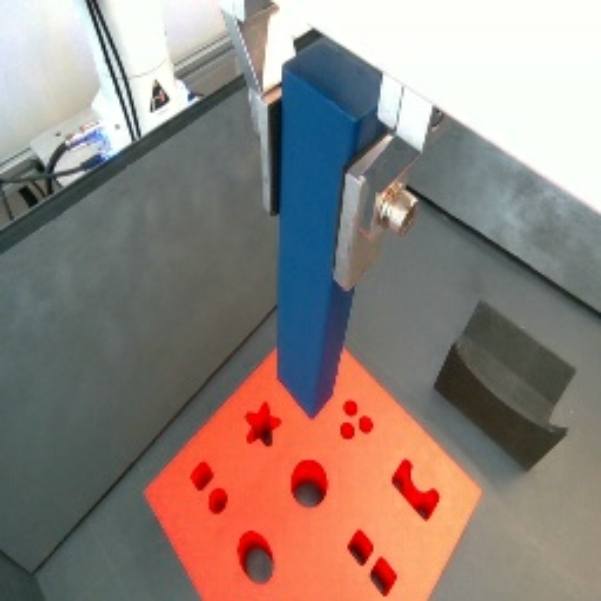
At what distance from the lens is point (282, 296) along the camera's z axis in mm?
187

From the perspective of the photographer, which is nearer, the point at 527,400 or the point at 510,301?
the point at 527,400

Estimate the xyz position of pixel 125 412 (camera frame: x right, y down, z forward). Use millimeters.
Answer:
(-185, 90, 404)

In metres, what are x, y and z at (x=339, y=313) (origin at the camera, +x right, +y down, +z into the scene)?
(0.022, 0.004, 0.174)

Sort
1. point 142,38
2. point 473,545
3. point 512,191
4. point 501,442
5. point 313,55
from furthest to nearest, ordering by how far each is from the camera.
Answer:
point 512,191 → point 142,38 → point 501,442 → point 473,545 → point 313,55

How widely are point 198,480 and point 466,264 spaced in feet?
1.442

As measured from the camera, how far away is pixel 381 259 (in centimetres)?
55.9

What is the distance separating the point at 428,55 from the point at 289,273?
4.25 inches

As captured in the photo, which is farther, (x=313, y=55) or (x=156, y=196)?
(x=156, y=196)

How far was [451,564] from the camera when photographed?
1.192ft

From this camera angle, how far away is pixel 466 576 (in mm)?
358

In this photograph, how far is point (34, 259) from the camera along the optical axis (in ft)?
1.180

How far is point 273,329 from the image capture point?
49.9 centimetres

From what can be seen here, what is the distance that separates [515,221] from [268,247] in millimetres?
371

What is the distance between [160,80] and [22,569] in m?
0.497

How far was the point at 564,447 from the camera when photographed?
0.419 metres

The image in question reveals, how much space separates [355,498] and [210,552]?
0.450 feet

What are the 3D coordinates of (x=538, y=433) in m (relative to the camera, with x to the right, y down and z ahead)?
(0.249, 0.099, 0.370)

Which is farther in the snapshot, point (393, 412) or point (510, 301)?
point (510, 301)

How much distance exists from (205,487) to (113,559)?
0.116 metres

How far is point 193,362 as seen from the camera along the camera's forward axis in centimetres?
44.6

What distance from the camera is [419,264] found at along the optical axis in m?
0.555

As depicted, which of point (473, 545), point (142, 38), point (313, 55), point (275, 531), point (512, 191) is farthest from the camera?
point (512, 191)
